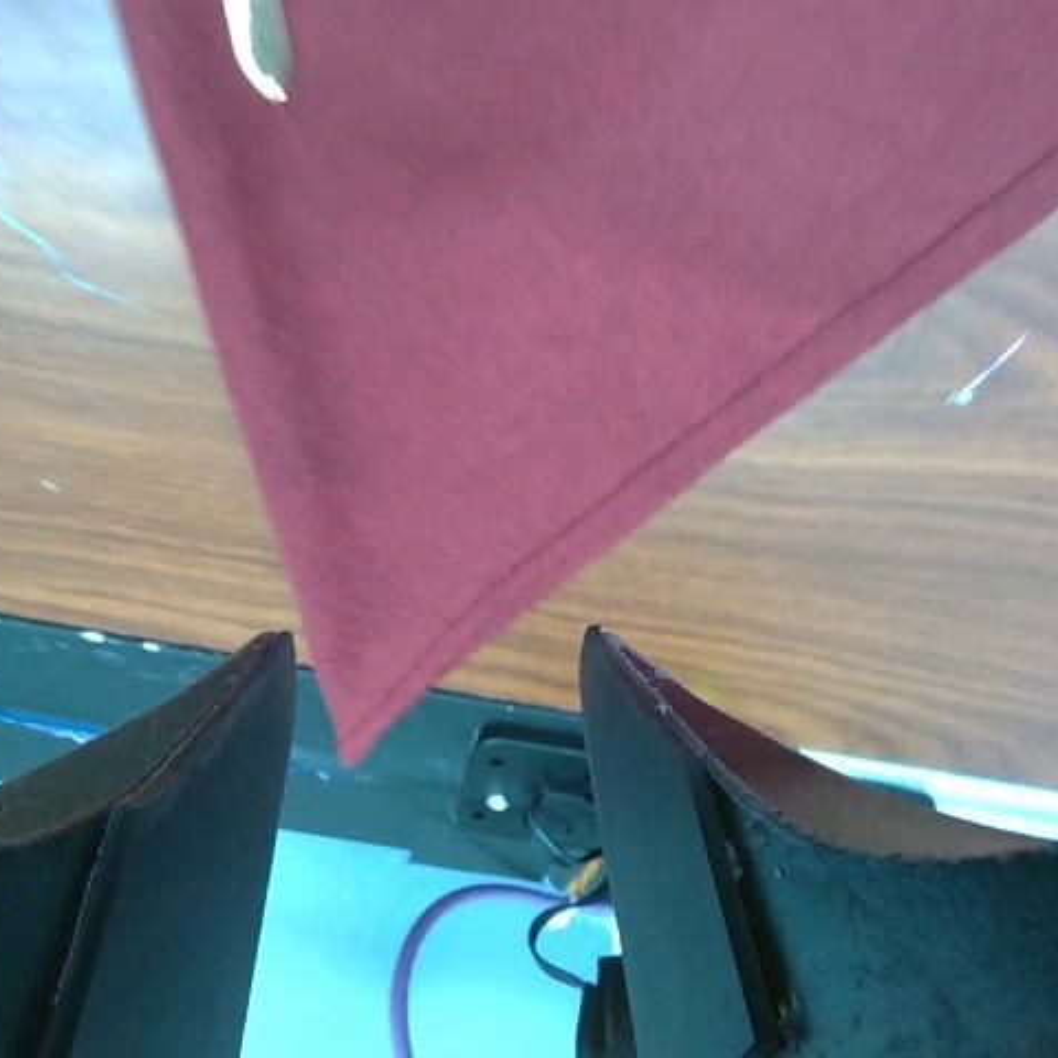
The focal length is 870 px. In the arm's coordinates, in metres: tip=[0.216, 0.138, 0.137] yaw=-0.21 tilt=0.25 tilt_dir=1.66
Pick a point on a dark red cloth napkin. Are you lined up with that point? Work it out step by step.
Dark red cloth napkin: at (536, 247)
Going straight down, the gripper lands at: (472, 346)
Offset right in the picture ~ 0.017 m
Offset up in the picture ~ 0.029 m
Picture right, in the arm's axes = (cos(yaw), sin(yaw)) = (cos(-0.21), sin(-0.21)) = (0.978, -0.208)
Picture up, in the arm's axes = (-sin(yaw), cos(yaw)) = (0.208, 0.978)
Move = offset right * picture right + offset up * picture up = 0.017 * (0.978, -0.208) + 0.029 * (0.208, 0.978) = (0.023, 0.025) m
New position = tip + move = (0.216, 0.138) + (0.023, 0.025) = (0.239, 0.163) m
Length of the move = sqrt(0.023**2 + 0.025**2) = 0.034 m
Lined up (within 0.02 m)? 0.034 >= 0.02, so no
